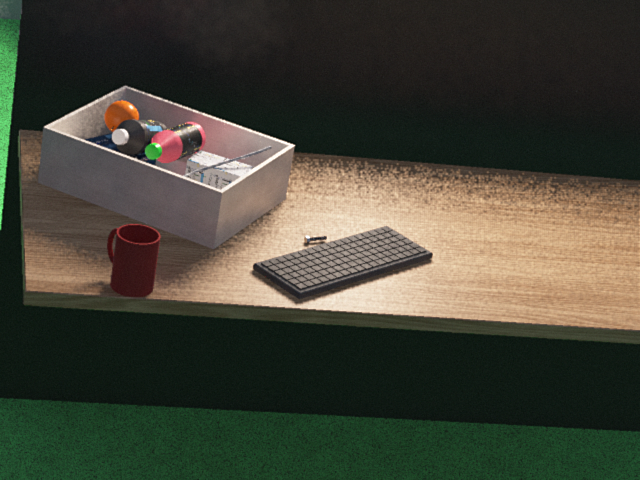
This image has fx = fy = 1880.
viewer distance to the keyboard at pixel <342, 261> (metres) = 3.57
more distant of the mug at pixel <133, 259> / point <452, 211> = point <452, 211>
estimated depth of the bottle at pixel <136, 135> (metres) = 3.68
